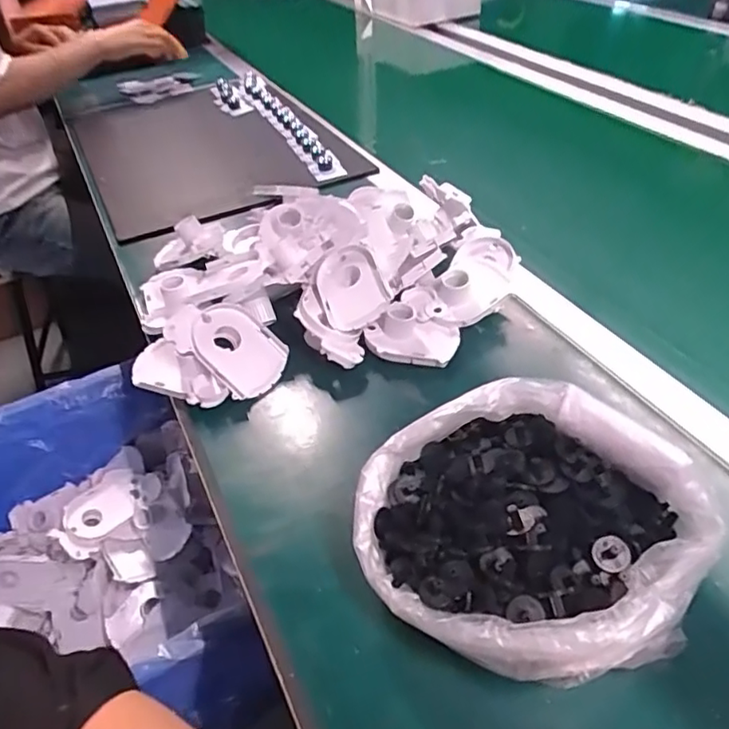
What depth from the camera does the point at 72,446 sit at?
776mm

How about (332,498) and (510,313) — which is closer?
(332,498)

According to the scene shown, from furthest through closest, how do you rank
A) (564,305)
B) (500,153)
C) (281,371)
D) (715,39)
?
(500,153) → (715,39) → (564,305) → (281,371)

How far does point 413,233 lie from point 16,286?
4.177ft

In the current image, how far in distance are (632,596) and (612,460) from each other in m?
0.088

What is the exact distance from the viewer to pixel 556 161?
1.434 meters

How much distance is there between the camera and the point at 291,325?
22.09 inches

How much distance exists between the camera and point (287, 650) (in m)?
0.357

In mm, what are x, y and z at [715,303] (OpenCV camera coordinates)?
(904, -157, 1511)

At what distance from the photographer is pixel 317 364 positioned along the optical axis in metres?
0.540

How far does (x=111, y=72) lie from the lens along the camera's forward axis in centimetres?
101.9

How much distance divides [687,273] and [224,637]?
4.767ft

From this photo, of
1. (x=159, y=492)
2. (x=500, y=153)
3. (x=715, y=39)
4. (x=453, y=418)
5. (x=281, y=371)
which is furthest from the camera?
(x=500, y=153)

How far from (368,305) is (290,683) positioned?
0.306m

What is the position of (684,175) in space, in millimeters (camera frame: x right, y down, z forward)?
(733, -433, 1341)

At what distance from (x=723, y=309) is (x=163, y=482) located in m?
1.437

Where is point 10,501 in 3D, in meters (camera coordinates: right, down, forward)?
(-0.466, 0.180, 0.773)

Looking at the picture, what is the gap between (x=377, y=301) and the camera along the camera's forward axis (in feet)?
1.717

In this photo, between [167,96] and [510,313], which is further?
[167,96]

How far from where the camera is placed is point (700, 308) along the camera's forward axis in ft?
5.033

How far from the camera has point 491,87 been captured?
1339 mm

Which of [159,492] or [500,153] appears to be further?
[500,153]

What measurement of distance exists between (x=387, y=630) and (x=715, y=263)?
1466 mm
